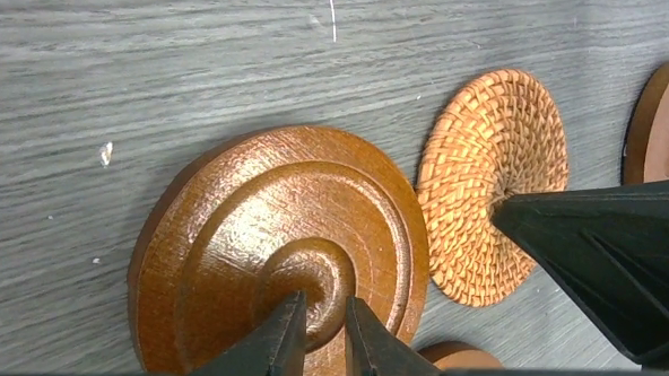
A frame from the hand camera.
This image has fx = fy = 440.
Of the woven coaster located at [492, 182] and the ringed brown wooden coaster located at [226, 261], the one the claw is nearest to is the ringed brown wooden coaster.
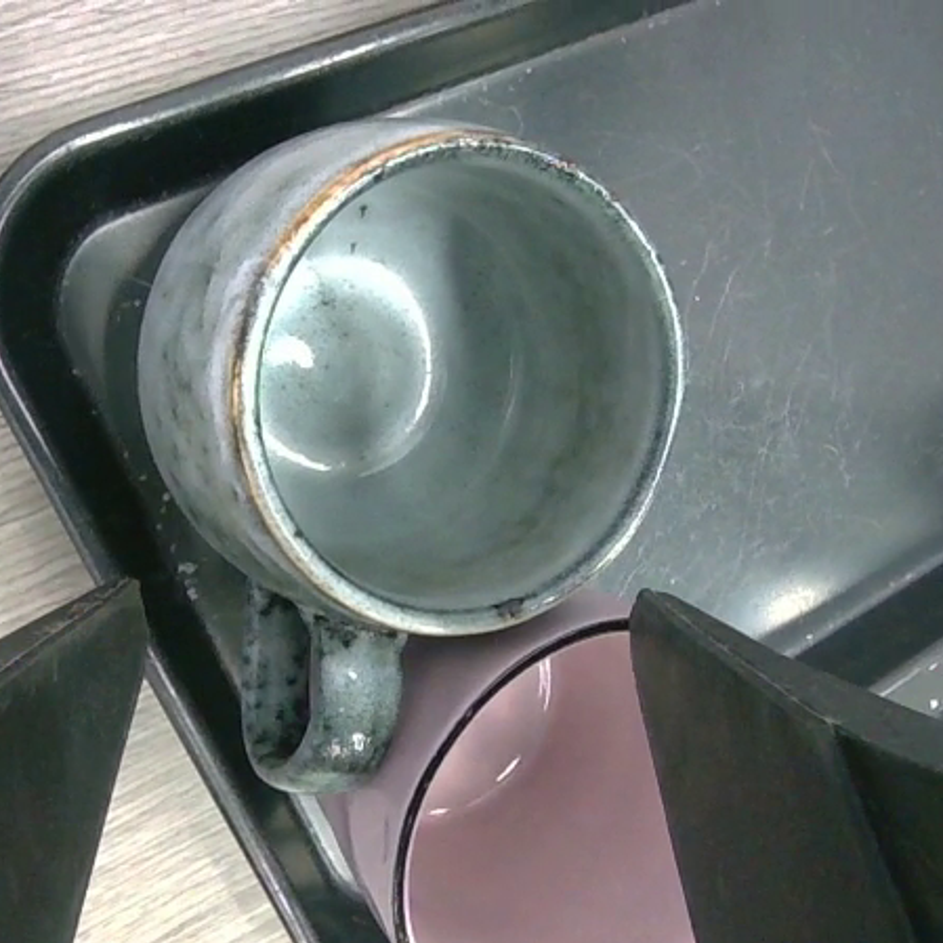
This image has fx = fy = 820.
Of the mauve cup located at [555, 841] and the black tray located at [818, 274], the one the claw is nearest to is the mauve cup.
